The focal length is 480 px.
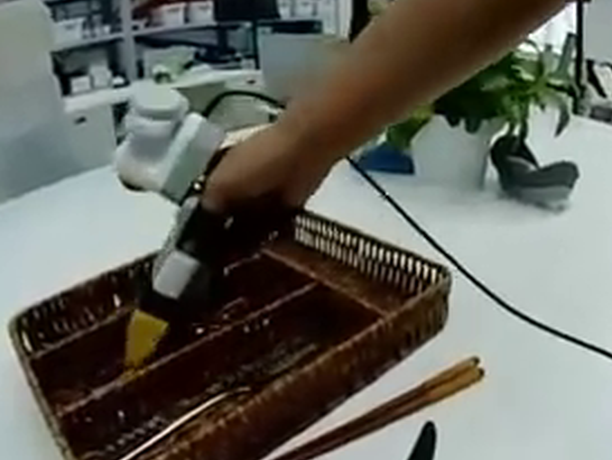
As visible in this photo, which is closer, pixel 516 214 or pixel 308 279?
pixel 308 279

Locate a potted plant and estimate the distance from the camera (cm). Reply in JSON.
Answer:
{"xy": [487, 129], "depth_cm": 71.5}

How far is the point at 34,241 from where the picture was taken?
2.062 ft

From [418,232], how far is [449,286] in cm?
18.7

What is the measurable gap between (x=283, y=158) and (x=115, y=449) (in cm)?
23.5

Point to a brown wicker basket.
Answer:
[388,317]

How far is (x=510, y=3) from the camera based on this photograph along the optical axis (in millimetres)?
258

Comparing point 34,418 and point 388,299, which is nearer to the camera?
point 34,418

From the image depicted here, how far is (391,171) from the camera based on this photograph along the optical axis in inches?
31.43

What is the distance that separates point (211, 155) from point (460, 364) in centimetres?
25.3

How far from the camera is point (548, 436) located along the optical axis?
0.932 ft

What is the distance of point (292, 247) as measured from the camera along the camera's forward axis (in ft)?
1.726

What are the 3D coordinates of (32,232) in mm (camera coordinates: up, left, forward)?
(10, 428, 660)

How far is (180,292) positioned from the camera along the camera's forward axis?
344 millimetres

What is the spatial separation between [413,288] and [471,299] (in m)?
0.070

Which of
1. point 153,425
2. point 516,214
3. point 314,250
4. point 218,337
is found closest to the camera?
point 153,425

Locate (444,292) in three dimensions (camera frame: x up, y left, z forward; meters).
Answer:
(-0.053, -0.122, 0.403)

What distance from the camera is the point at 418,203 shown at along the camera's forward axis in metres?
0.674

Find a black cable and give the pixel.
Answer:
(516, 313)

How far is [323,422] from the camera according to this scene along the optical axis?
31.2cm
